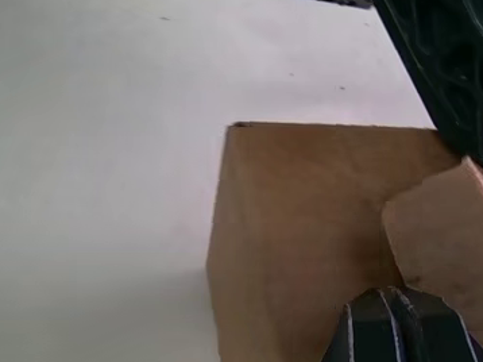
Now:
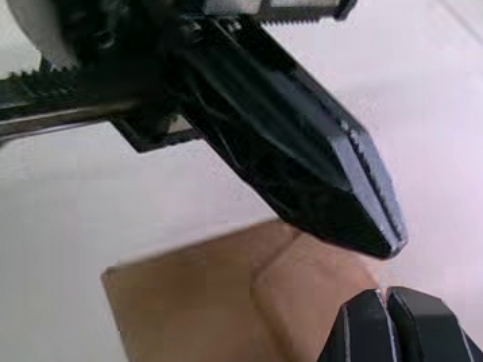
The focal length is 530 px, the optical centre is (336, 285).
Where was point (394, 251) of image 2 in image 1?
moved
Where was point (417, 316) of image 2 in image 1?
on the gripper
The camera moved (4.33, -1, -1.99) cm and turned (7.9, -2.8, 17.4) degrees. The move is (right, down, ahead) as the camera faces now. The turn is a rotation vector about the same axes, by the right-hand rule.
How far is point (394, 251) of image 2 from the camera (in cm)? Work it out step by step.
In image 1: it moved, so can't triangulate
Depth ≈ 13.0 cm
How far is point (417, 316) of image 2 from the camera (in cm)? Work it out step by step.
In image 1: it moves with the camera, so can't triangulate
Depth ≈ 7.9 cm
